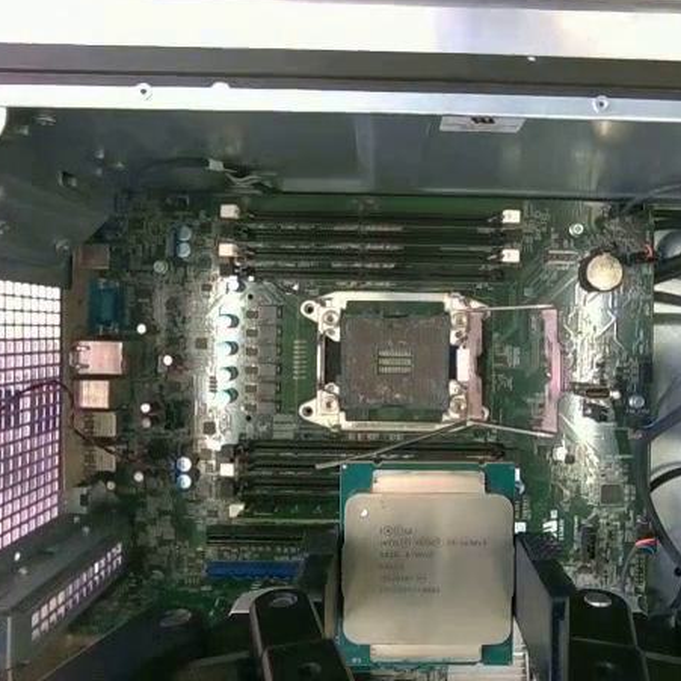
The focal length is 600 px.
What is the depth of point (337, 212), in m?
0.330
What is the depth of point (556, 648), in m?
0.107
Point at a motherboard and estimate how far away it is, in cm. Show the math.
Location: (284, 337)
Endpoints: (78, 412), (648, 416)
Apparent size = √((648 − 78)² + (416 − 412)²) = 570 px
True size ≈ 30.8 cm
Distance = focal length × true size / apparent size = 600 × 30.8 / 570 = 32.4 cm
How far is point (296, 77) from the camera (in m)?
0.180
